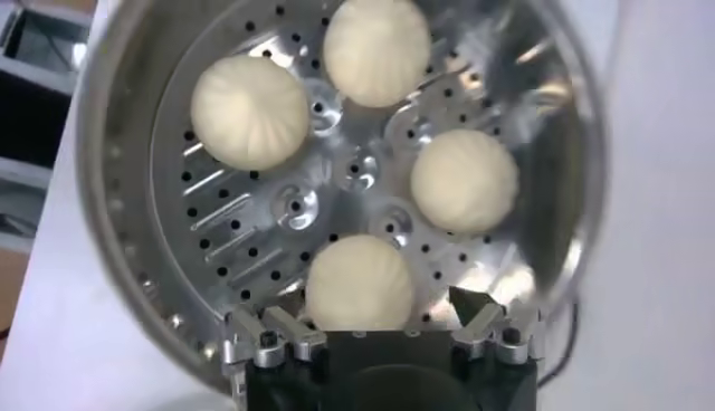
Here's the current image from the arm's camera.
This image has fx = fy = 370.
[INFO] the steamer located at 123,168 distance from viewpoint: 21.6 cm.
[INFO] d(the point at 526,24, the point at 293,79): 15.7 cm.
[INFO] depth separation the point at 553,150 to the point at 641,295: 20.9 cm.
